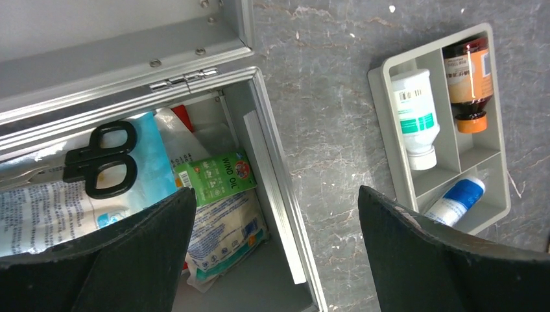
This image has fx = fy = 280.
* **range to the medicine kit seen at (275,188) (inches):** 6
* **closest between pixel (424,222) and pixel (241,220):** pixel (424,222)
* **nearest to cam (pixel (61,151)|pixel (302,210)):** pixel (61,151)
* **the medicine kit seen at (275,188) to pixel (84,159) straight line (inches):** 5
* **pixel (84,159) observed depth (inches):** 8
* **pixel (306,237) depth value (inches):** 7
* **depth of pixel (13,127) (inches):** 4
